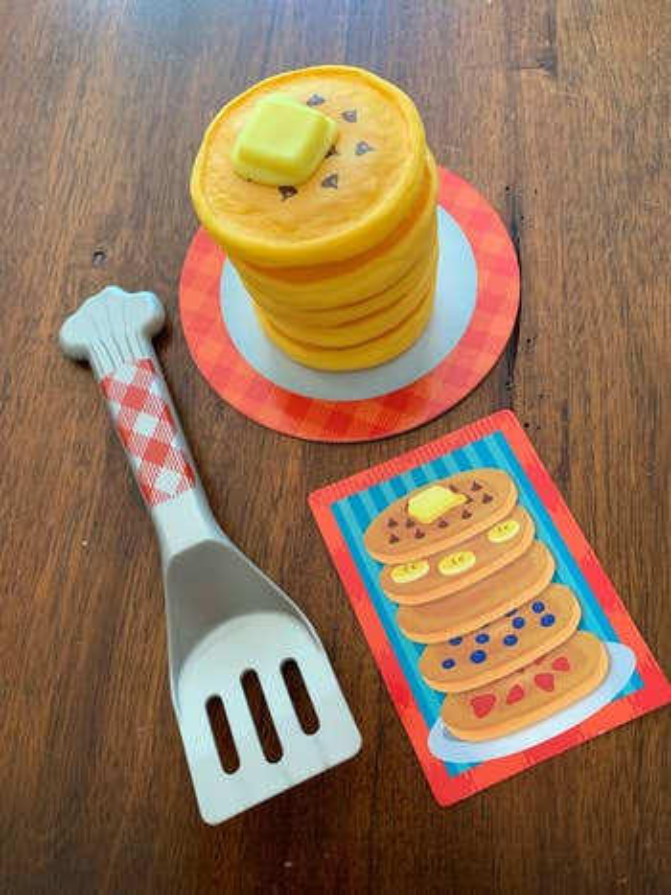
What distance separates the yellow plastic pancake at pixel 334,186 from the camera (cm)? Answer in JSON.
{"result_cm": 50.7}
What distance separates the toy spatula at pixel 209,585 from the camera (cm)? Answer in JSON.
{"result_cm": 55.4}
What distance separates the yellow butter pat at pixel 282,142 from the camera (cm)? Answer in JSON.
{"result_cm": 50.6}
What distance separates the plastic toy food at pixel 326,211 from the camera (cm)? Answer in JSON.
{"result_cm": 50.3}
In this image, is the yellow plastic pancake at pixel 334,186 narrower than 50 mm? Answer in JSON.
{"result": false}
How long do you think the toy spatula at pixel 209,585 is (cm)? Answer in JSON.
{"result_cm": 21.9}
